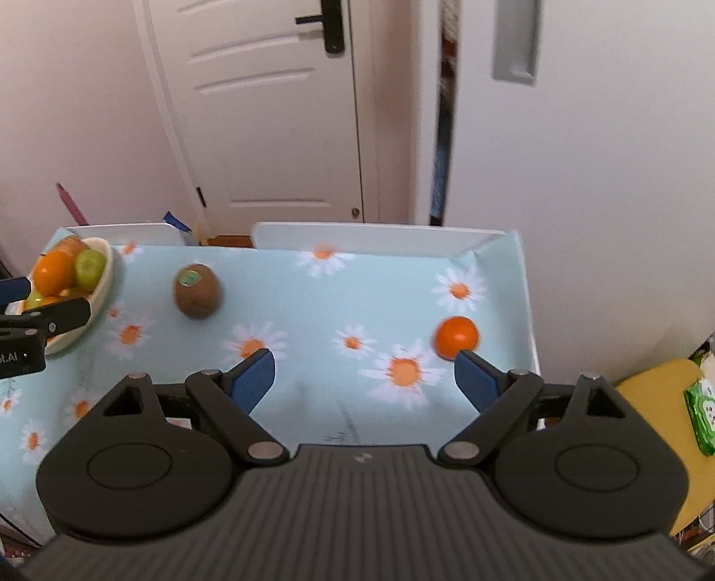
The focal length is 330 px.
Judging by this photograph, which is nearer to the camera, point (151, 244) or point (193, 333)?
point (193, 333)

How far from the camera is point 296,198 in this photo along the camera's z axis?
1.382 meters

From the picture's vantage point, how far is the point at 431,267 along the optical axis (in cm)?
33.5

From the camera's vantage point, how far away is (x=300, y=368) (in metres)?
0.268

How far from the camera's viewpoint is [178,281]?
0.296 metres

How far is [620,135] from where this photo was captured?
27.0cm

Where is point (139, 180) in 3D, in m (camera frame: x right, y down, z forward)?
(-0.872, -0.371, 1.066)

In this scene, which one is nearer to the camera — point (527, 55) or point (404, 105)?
point (527, 55)

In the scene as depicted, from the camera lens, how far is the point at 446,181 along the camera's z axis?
0.364m

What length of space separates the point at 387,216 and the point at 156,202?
0.996 meters

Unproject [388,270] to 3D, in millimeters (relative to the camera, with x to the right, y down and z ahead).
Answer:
(28, -5, 336)

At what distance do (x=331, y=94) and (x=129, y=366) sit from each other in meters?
1.051

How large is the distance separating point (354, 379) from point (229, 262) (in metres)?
0.201

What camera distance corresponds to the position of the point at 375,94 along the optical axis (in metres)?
1.010

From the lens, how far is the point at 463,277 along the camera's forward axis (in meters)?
0.322

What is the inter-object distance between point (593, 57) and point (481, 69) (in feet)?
0.416

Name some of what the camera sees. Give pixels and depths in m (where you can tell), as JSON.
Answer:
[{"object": "cream bowl", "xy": [105, 286], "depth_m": 0.315}, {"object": "small orange", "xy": [457, 338], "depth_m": 0.249}, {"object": "brown kiwi", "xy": [197, 291], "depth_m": 0.291}, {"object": "light blue tablecloth", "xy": [358, 304], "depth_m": 0.310}, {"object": "yellow stool", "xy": [662, 425]}, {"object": "green packet", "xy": [704, 414]}]

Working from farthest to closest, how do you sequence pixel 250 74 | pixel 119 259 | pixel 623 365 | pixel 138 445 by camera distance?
pixel 250 74 > pixel 623 365 > pixel 119 259 > pixel 138 445
